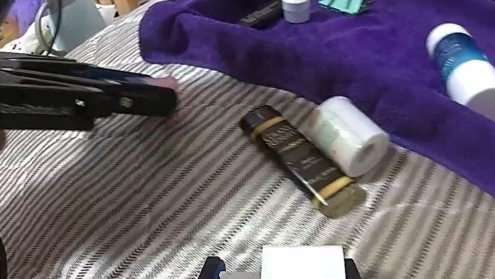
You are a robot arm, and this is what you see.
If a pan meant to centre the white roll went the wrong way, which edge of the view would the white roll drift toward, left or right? right
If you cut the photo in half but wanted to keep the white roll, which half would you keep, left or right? right
